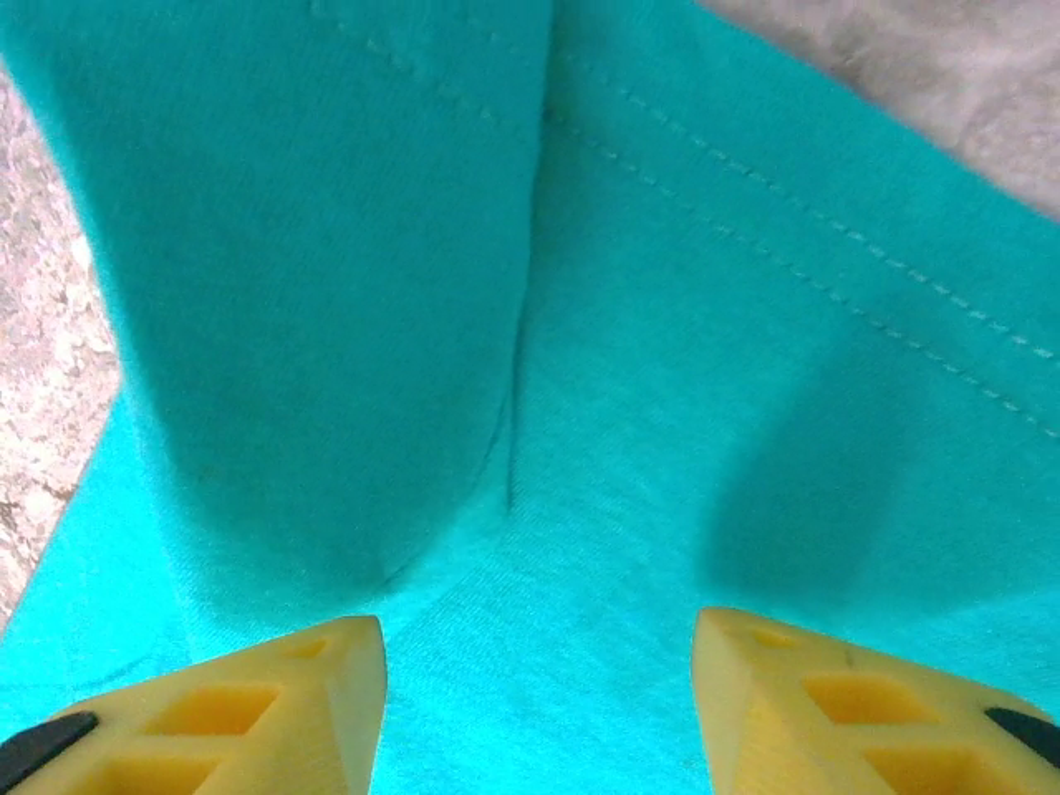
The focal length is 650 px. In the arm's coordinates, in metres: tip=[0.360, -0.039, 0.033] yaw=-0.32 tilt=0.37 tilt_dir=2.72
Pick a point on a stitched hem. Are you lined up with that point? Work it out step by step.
Stitched hem: pixel (795, 247)
Where the gripper would land: (576, 569)
Gap right in the picture ≈ 0.027 m
Gap up in the picture ≈ 0.055 m
Picture right, in the arm's axes = (cos(yaw), sin(yaw)) = (cos(-0.32), sin(-0.32)) = (0.949, -0.315)
Picture up, in the arm's axes = (-sin(yaw), cos(yaw)) = (0.315, 0.949)
Move = gap right × picture right + gap up × picture up = 0.027 × (0.949, -0.315) + 0.055 × (0.315, 0.949) = (0.043, 0.044) m
Target = tip + move = (0.360, -0.039) + (0.043, 0.044) = (0.403, 0.005) m
Distance to move = √(0.043² + 0.044²) = 0.062 m
Lined up (within 0.02 m)? 0.062 ≥ 0.02, so no
